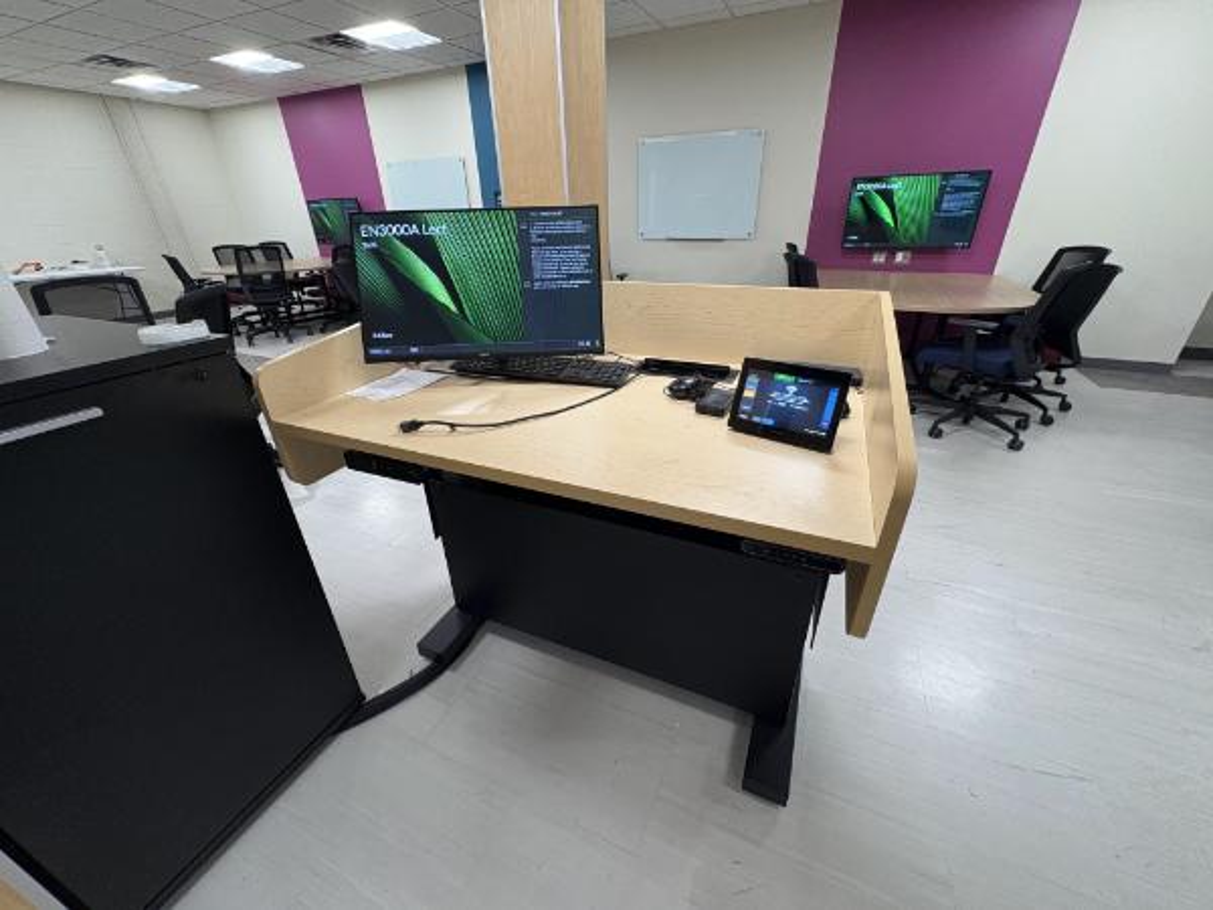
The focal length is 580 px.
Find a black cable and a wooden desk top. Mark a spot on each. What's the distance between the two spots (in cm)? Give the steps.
Black cable: at (512, 421), depth ≈ 110.1 cm
Wooden desk top: at (651, 427), depth ≈ 106.7 cm
Difference in the image plane ≈ 26.3 cm
Depth difference = 110.1 - 106.7 = 3.4 cm
Straight-line distance = sqrt(difference in the image plane^2 + depth difference^2) = sqrt(26.3^2 + 3.4^2) = 26.5 cm
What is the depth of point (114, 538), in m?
0.866
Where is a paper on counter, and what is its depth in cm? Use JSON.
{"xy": [397, 385], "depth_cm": 130.8}
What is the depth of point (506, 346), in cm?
129.3
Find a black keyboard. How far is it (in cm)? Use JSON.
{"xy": [550, 371], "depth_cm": 130.8}
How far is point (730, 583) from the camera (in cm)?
115.6
